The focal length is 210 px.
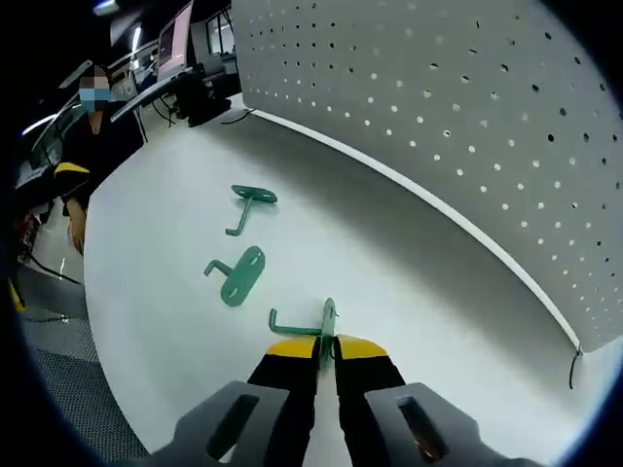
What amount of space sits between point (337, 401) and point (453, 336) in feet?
0.306

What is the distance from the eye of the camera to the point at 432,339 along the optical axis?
117 mm

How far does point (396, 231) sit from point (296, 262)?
0.286 feet

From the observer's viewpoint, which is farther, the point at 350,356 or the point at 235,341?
the point at 235,341

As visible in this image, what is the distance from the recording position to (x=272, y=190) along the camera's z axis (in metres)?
0.193

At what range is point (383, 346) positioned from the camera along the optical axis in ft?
0.384

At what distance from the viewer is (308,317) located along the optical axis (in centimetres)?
12.9

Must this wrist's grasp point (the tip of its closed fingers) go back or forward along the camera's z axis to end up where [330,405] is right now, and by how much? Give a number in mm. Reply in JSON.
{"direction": "back", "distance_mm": 32}

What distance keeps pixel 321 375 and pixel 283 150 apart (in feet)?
0.769

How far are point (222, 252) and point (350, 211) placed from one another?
11.5 centimetres

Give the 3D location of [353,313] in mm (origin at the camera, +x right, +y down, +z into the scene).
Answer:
(20, 50, 130)

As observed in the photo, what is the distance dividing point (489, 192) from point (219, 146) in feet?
1.073

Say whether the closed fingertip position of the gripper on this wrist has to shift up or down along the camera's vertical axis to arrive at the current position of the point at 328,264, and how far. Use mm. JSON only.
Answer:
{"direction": "up", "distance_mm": 37}

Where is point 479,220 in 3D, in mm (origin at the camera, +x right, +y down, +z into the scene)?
(147, -17, 153)

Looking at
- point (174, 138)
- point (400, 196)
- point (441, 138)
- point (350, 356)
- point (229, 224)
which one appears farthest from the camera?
point (174, 138)

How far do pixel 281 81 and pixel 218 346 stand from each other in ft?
0.988

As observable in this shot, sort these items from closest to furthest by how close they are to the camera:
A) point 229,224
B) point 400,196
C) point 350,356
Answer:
point 350,356 → point 229,224 → point 400,196

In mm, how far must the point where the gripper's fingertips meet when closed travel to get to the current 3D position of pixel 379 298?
32

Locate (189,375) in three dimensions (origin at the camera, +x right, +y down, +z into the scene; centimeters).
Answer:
(-9.5, 9.7, 9.9)

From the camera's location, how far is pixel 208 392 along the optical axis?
9.4 centimetres

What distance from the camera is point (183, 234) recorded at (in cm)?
16.4

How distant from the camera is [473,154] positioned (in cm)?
12.3

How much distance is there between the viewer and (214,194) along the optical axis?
19.2 centimetres

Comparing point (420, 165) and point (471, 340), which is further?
point (420, 165)

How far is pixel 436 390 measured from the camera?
96 millimetres

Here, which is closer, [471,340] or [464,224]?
[471,340]

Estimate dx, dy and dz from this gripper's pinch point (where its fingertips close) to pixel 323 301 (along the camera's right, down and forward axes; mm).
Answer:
(-11, -13, 7)
